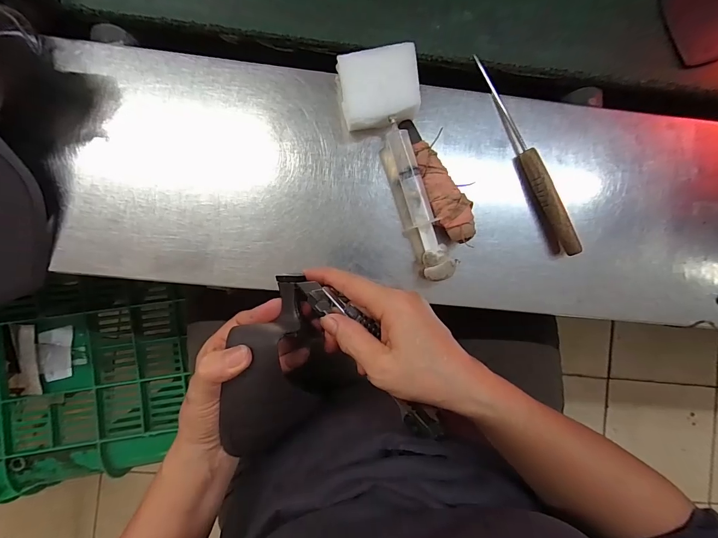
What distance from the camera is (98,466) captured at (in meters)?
0.506

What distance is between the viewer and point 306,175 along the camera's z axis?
0.984 ft

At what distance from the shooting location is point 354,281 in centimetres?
26.1

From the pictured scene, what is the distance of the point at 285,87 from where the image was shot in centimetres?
30.2

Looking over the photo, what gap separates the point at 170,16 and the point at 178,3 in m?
0.015

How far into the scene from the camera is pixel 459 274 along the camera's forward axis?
309mm

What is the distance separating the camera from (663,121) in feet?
1.047

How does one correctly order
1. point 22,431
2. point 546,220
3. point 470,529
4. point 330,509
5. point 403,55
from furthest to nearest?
point 22,431 → point 546,220 → point 403,55 → point 330,509 → point 470,529

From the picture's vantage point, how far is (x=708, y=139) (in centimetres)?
32.9

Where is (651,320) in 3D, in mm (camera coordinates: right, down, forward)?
(280, 49, 328)

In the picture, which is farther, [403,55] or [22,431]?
[22,431]

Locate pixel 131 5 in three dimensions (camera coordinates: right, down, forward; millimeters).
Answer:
(-205, -238, 309)

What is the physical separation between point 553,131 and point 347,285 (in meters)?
0.242

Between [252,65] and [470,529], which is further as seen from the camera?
[252,65]

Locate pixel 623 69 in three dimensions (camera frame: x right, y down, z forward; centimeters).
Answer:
(26.6, -20.0, 34.3)

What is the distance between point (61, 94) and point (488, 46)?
392mm

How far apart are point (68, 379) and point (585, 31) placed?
31.01 inches

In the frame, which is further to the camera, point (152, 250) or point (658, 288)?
point (658, 288)

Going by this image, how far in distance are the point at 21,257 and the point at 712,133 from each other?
0.619 meters

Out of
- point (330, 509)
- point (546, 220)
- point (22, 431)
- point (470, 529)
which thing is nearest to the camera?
point (470, 529)

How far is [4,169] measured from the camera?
10.00 inches

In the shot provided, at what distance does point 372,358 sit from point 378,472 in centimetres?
10.0

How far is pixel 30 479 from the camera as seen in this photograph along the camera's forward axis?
0.496 meters
